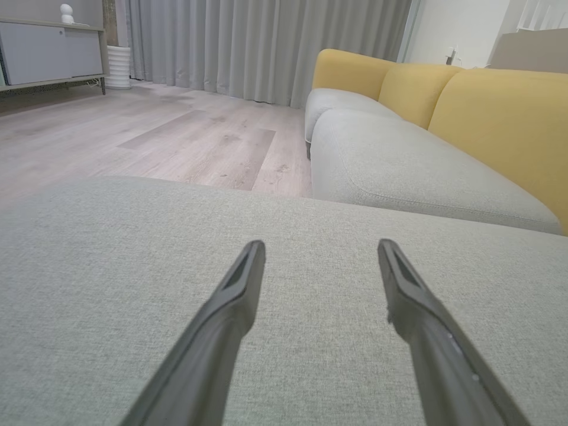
Going straight from the surface at (163, 335) to the surface at (70, 221) covers 19.0 cm.
Of the surface at (163, 335) and the surface at (256, 18), the camera is farther from the surface at (256, 18).
The surface at (230, 249) lies at roughly 27.9 cm from the camera.
Between the surface at (60, 17) and the surface at (61, 258), the object deeper in the scene is the surface at (60, 17).
